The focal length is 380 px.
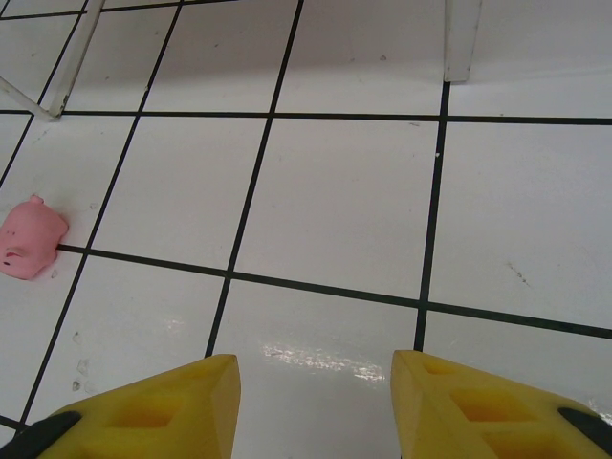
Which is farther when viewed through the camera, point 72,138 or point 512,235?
point 72,138

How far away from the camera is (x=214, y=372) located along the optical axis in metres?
0.078

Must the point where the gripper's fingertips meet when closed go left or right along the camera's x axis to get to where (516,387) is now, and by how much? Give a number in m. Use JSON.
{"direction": "right", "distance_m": 0.037}

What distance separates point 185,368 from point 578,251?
169 mm

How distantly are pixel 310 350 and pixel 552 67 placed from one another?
0.626ft

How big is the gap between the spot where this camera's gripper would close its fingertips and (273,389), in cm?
9.4

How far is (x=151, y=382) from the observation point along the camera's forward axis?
0.074 meters

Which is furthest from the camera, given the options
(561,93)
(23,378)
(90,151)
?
(90,151)

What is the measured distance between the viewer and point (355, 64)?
0.746 feet

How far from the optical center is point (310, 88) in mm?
230

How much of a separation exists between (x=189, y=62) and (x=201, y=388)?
0.252 meters

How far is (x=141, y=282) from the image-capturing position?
215 millimetres

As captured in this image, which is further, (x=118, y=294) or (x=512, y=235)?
(x=118, y=294)

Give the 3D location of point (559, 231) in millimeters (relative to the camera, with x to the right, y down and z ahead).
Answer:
(114, -1, 168)

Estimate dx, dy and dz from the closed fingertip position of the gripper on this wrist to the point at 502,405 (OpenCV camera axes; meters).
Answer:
(0.034, -0.003, -0.025)

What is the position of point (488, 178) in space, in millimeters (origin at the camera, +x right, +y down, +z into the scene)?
(90, -27, 185)

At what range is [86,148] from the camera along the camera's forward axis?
263 millimetres

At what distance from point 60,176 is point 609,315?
0.322m

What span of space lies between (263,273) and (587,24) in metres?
0.215

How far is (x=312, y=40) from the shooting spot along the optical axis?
0.243m

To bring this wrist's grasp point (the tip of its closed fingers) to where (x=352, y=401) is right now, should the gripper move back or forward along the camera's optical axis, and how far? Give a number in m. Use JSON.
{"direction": "forward", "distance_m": 0.074}

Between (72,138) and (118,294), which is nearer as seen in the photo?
(118,294)

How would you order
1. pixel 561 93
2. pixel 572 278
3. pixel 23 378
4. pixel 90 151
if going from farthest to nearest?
pixel 90 151 → pixel 23 378 → pixel 561 93 → pixel 572 278

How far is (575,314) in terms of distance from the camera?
0.156 metres

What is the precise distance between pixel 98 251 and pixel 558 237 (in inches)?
9.81

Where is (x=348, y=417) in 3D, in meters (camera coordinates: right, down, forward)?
(0.019, 0.081, 0.165)

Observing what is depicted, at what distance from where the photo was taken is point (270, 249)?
0.661 ft
